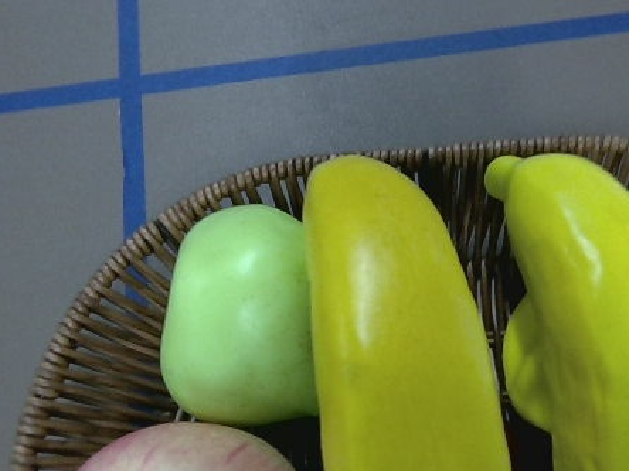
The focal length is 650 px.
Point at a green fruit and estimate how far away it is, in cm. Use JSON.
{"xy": [235, 335], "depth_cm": 19.8}
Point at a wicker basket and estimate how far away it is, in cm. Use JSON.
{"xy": [97, 389], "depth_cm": 23.9}
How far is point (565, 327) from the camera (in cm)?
16.4
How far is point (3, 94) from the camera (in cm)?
31.1
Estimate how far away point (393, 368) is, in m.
0.121
